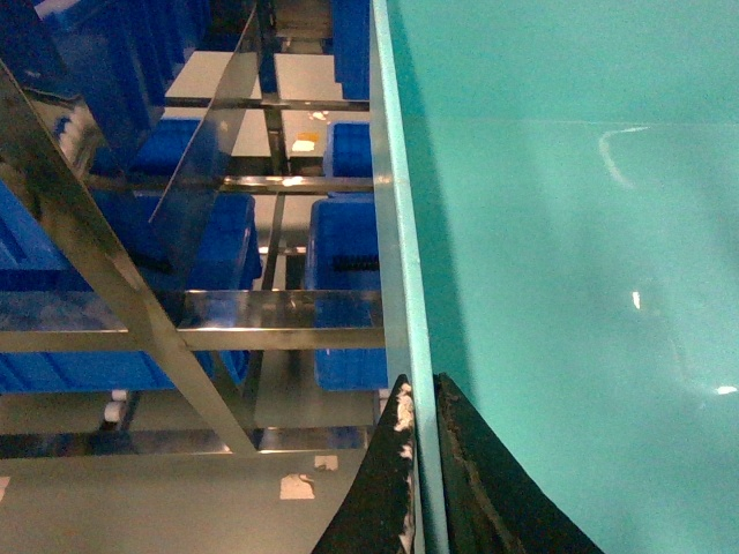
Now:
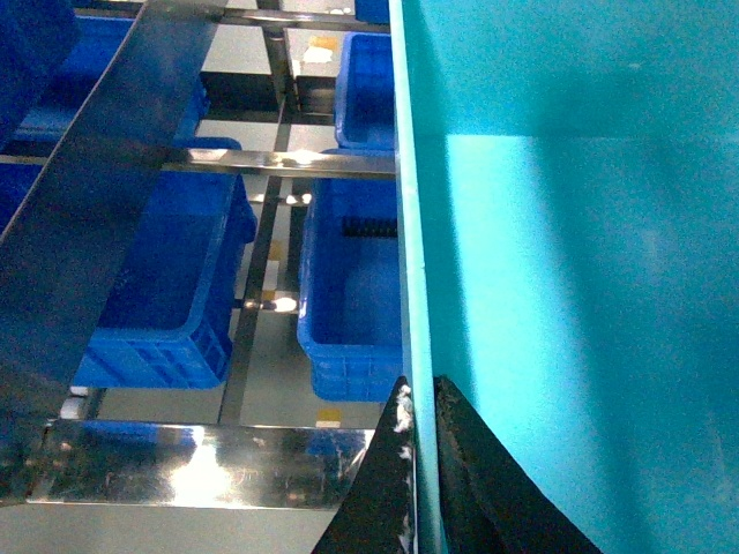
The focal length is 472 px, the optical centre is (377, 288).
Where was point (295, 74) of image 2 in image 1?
[288, 155]
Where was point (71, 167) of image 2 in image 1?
[189, 170]
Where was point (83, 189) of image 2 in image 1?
[193, 184]
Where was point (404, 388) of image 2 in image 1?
on the gripper
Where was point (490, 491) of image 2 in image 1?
on the gripper
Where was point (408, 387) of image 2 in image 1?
on the gripper
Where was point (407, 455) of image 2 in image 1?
on the gripper
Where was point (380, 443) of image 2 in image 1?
on the gripper
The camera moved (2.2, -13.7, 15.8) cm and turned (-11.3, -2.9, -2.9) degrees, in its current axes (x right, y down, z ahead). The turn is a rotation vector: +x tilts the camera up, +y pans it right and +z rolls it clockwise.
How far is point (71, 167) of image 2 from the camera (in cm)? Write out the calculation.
Match in image 1: (189, 170)
Lens distortion: small
Corrected for the turn = (189, 170) rotated by (11.3, 2.9, 2.9) degrees = (212, 58)
Disparity in x = 212 − 71 = 141 px
Pixels from centre = 212 − 377 = -165 px
Depth = (focal length × move right − pixels from centre × move ahead) / disparity = (472 × 2.2 − (-165) × 15.8) / 141 = (1038.4 − (-2607)) / 141 = 3645.4 / 141 = 25.9 cm
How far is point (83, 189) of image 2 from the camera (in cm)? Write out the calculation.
Match in image 1: (193, 184)
Lens distortion: small
Corrected for the turn = (193, 184) rotated by (11.3, 2.9, 2.9) degrees = (217, 74)
Disparity in x = 217 − 83 = 134 px
Pixels from centre = 217 − 377 = -160 px
Depth = (focal length × move right − pixels from centre × move ahead) / disparity = (472 × 2.2 − (-160) × 15.8) / 134 = (1038.4 − (-2528)) / 134 = 3566.4 / 134 = 26.6 cm
